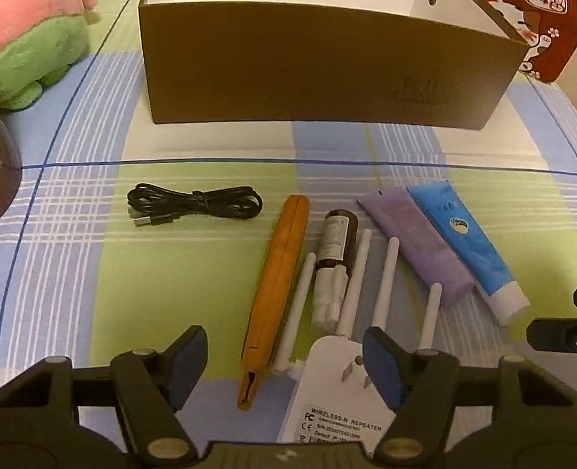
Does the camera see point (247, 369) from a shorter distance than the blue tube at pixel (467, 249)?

Yes

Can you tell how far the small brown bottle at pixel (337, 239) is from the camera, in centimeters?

The small brown bottle at pixel (337, 239) sits about 26.4 centimeters away.

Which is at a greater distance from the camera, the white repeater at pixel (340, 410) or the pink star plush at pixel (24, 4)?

Probably the pink star plush.

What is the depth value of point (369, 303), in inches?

Somewhere near 10.5 inches.

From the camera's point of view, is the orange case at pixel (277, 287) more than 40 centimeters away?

No

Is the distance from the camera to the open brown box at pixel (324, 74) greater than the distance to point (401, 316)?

Yes

